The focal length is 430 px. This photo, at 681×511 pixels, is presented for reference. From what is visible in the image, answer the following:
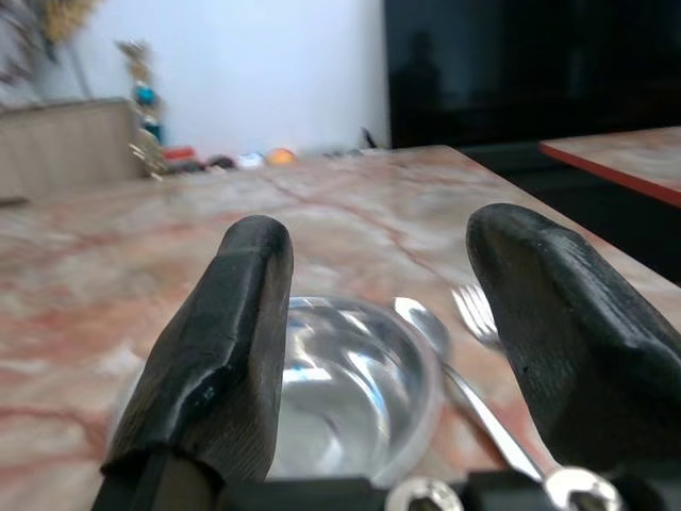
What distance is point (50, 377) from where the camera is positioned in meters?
0.290

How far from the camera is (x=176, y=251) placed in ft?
1.660

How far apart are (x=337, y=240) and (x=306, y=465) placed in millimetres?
319

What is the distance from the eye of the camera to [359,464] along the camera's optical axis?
18.5 centimetres

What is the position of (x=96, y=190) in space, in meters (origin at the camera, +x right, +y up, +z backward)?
(-0.510, 0.136, -0.892)

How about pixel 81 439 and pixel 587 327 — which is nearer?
pixel 587 327

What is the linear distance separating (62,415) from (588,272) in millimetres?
290

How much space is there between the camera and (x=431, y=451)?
20.1 centimetres

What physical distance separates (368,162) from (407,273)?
56.2 cm

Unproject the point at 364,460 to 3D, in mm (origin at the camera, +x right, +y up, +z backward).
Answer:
(11, -89, -185)

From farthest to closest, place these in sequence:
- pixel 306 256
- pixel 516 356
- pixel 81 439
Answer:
1. pixel 306 256
2. pixel 81 439
3. pixel 516 356

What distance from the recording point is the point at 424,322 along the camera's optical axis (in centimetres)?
30.6

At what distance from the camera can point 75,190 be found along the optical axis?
1064 millimetres

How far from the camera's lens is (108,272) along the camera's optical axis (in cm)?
46.6

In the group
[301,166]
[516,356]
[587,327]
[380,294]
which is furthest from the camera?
[301,166]

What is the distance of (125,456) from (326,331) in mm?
189

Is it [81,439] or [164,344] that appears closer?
[164,344]

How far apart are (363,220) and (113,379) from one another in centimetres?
34.7

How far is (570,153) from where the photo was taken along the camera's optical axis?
92.9 centimetres

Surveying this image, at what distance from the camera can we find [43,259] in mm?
532

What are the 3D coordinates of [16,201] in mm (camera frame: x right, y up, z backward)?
(-695, 114, -913)

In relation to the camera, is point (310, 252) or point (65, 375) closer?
point (65, 375)

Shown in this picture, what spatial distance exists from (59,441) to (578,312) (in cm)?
27.0
